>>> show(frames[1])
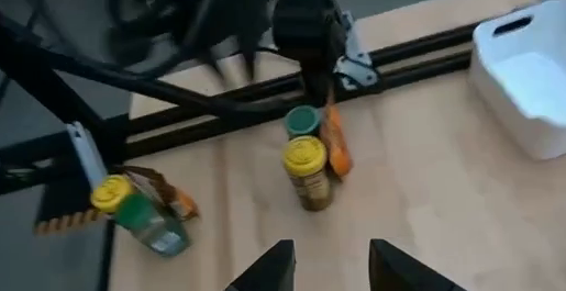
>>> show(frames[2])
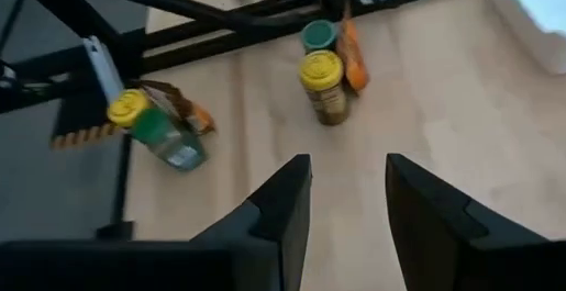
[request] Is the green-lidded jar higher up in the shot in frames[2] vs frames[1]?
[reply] yes
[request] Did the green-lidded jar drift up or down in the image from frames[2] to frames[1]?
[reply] down
